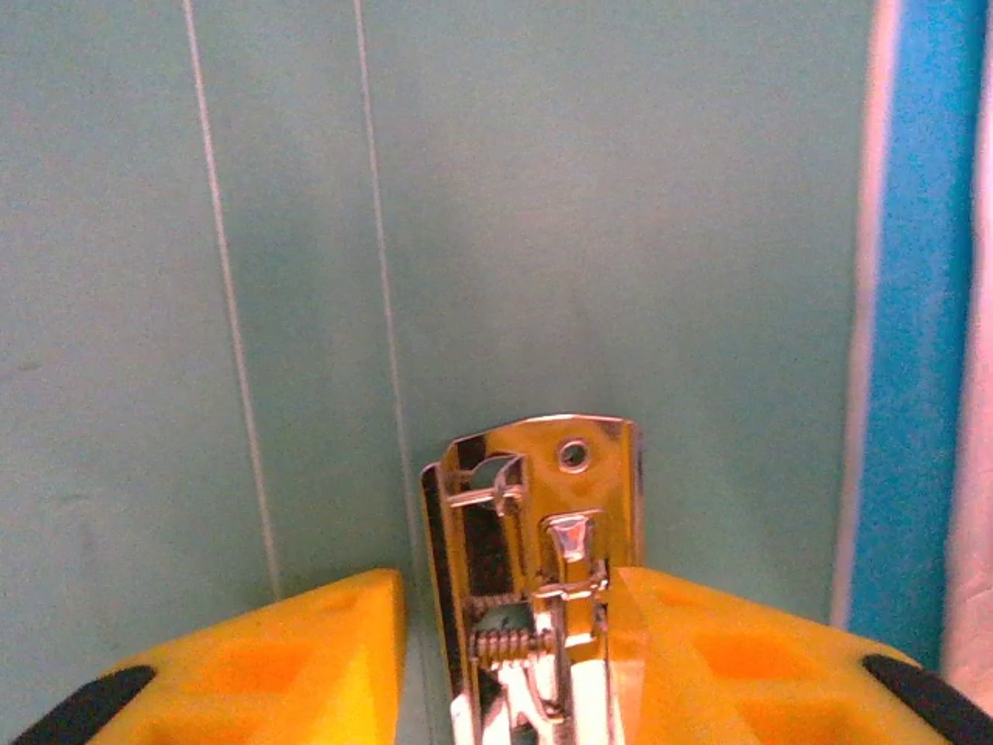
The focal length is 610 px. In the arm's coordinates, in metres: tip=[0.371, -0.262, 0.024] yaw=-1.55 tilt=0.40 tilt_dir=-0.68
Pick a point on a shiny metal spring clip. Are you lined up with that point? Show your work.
Shiny metal spring clip: pixel (536, 512)
Where the gripper would land: (499, 583)
Error right in the image ≈ 0.006 m
Error up in the image ≈ 0.011 m
Image right, in the arm's axes = (cos(yaw), sin(yaw)) = (cos(-1.55), sin(-1.55)) = (0.021, -1.000)
Image up, in the arm's axes = (-sin(yaw), cos(yaw)) = (1.000, 0.021)
Move = error right · image right + error up · image up = 0.006 · (0.021, -1.000) + 0.011 · (1.000, 0.021) = (0.011, -0.006) m
New position = tip + move = (0.371, -0.262) + (0.011, -0.006) = (0.382, -0.268) m
Length of the move = √(0.011² + (-0.006)²) = 0.013 m
Lined up (within 0.02 m)? 0.013 < 0.02, so yes
